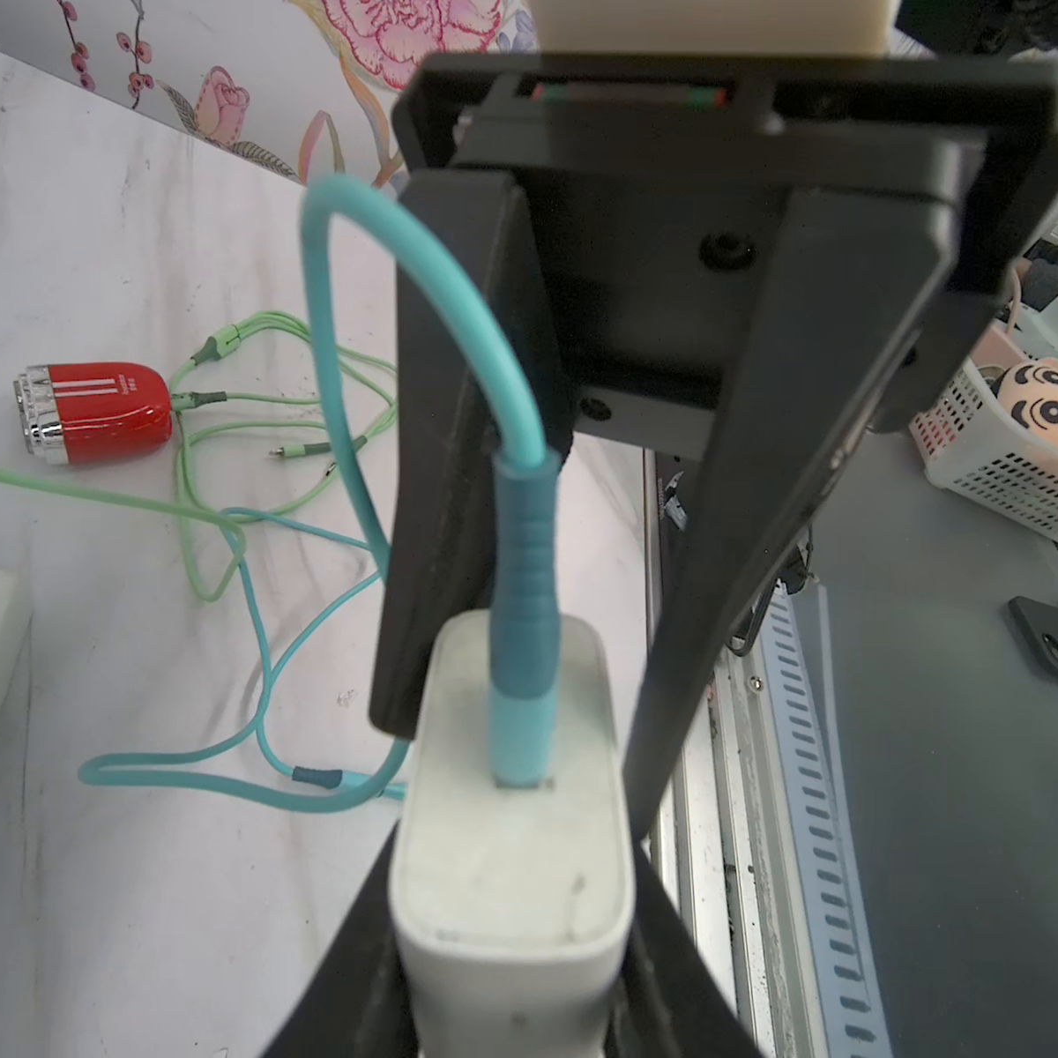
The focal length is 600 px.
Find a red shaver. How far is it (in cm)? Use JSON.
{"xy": [93, 416], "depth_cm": 31.5}
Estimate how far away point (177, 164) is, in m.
0.52
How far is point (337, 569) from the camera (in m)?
0.35
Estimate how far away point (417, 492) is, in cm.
8.0
